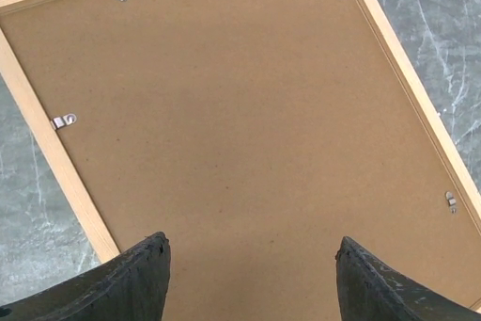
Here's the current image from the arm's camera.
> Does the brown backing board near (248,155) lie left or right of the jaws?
left
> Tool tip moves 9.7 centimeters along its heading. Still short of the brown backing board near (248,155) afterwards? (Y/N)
Y
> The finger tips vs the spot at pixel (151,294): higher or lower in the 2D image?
higher
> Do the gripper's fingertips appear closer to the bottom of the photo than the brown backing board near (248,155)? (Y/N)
Y
